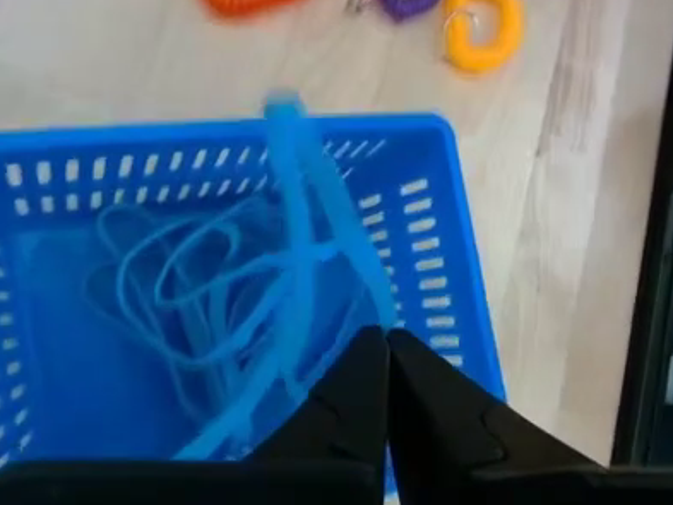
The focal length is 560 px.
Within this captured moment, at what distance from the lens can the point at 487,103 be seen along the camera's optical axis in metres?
0.30

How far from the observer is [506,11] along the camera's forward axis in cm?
30.7

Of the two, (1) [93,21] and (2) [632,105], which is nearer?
(1) [93,21]

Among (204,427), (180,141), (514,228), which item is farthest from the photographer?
(514,228)

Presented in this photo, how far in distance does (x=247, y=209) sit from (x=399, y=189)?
59mm

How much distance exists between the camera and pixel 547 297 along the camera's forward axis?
12.08 inches

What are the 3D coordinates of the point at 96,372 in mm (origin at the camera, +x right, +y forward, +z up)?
(-78, 177, -39)

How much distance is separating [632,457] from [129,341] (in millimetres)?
280

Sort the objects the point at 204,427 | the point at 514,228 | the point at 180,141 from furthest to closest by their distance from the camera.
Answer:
the point at 514,228
the point at 204,427
the point at 180,141

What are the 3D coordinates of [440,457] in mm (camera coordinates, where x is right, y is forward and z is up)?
(13, 67, -25)

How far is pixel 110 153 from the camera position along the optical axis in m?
0.14

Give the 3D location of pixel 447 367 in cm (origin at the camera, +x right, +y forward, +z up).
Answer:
(1.7, 8.8, -1.8)

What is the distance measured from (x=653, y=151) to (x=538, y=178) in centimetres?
12.7

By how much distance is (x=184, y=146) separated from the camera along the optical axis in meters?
0.15

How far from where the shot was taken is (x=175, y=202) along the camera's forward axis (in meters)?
0.19

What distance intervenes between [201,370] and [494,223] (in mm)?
173

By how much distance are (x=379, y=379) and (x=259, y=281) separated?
124 mm

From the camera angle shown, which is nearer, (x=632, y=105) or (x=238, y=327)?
(x=238, y=327)

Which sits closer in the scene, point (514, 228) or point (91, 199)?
point (91, 199)

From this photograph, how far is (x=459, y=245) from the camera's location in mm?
198

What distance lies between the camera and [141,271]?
0.19 m

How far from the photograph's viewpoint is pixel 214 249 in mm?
198

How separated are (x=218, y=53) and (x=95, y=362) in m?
0.13
